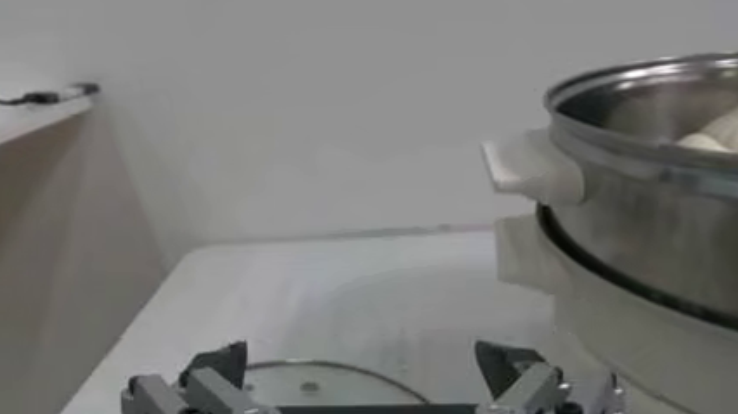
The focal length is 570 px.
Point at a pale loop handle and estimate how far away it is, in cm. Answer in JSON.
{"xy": [532, 172], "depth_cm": 29.7}
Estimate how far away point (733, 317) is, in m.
0.230
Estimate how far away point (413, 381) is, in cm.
45.1
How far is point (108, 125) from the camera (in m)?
0.709
